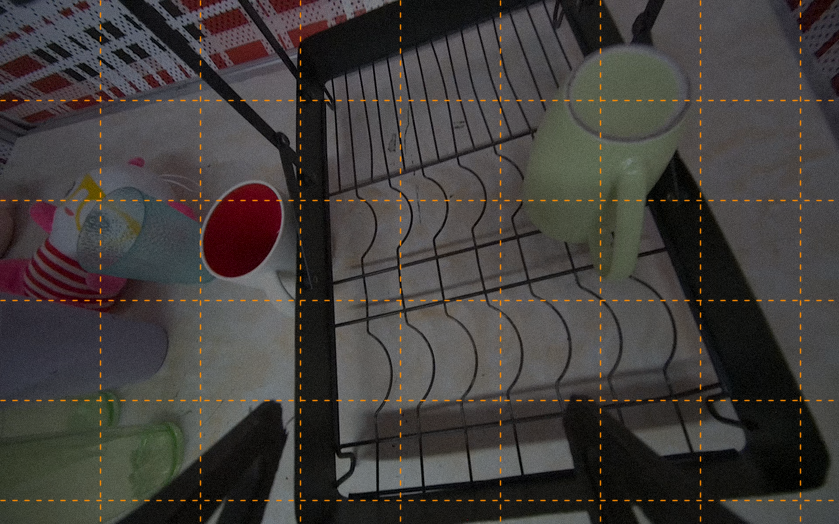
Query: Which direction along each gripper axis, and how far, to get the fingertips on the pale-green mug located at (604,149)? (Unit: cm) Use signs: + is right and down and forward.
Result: +9.2, -6.7, +9.6
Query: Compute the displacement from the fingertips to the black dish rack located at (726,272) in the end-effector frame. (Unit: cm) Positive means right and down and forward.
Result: +18.2, -0.1, +9.3
